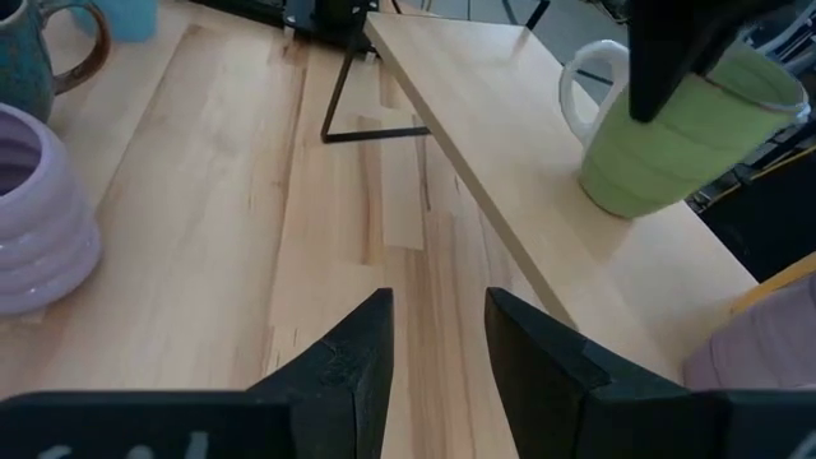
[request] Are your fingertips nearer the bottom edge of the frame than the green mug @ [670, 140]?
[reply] yes
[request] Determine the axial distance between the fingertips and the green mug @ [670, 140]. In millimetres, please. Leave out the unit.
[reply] 142
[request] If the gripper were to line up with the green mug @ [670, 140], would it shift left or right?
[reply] right
